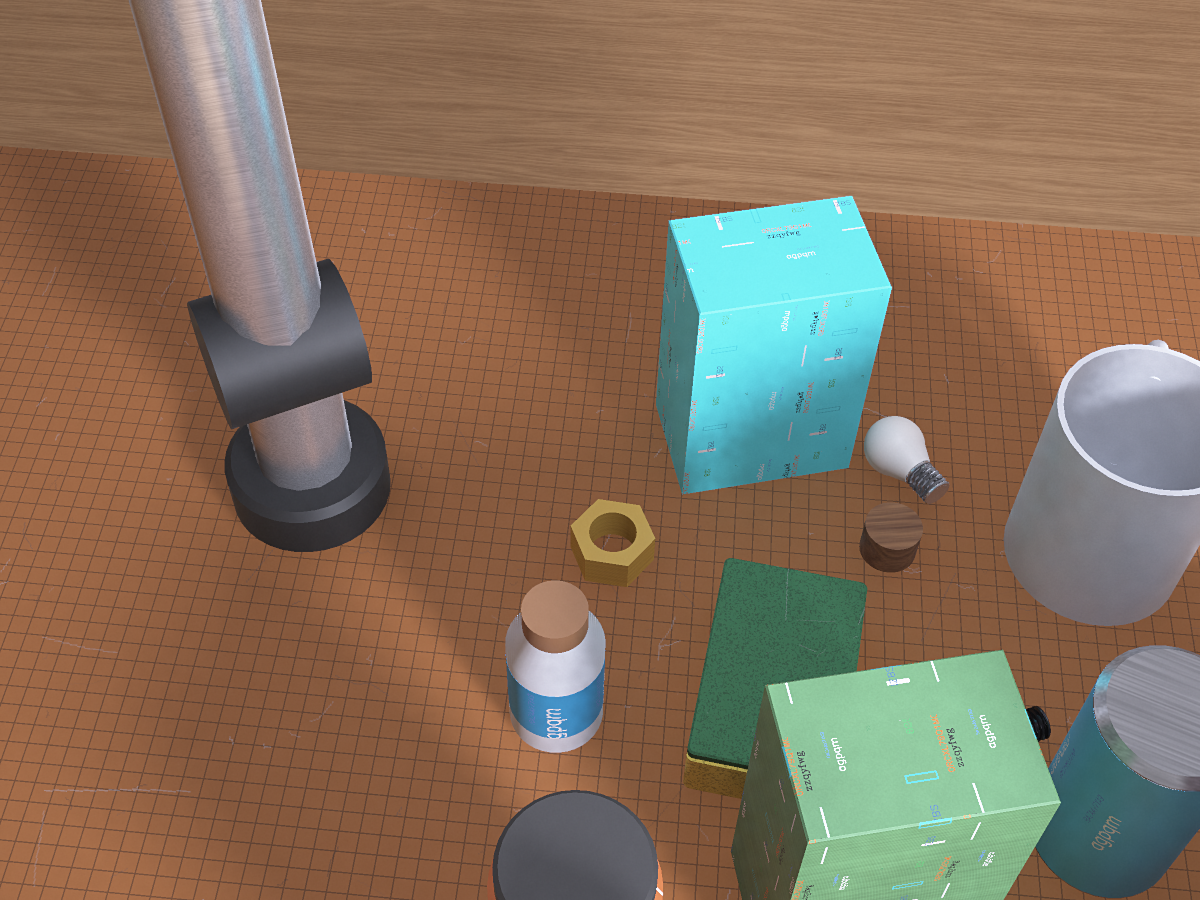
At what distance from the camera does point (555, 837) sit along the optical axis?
57.3 cm

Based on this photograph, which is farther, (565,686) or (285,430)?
(285,430)

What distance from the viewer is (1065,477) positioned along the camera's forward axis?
0.740 m

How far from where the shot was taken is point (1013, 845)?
595 millimetres

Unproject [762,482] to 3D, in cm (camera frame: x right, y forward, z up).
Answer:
(8.9, 85.1, -1.8)

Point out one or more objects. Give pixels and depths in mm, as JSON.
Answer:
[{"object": "mug", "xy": [1102, 518], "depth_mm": 735}, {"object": "bulb", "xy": [904, 456], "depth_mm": 831}]

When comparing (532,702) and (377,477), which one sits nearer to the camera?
(532,702)

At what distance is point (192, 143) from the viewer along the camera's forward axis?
633 millimetres

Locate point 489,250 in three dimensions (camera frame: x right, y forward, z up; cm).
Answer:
(-6.8, 95.5, 12.2)

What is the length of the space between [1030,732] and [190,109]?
406 millimetres

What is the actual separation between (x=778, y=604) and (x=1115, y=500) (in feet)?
0.540

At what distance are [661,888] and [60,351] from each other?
20.14 inches

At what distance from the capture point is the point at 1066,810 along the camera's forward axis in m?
0.680

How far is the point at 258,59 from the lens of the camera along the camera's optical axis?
24.37 inches

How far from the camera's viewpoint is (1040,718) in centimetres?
74.2

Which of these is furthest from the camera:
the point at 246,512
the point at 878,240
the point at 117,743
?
the point at 878,240

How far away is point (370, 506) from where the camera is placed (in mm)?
814

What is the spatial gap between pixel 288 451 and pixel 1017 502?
1.224 feet
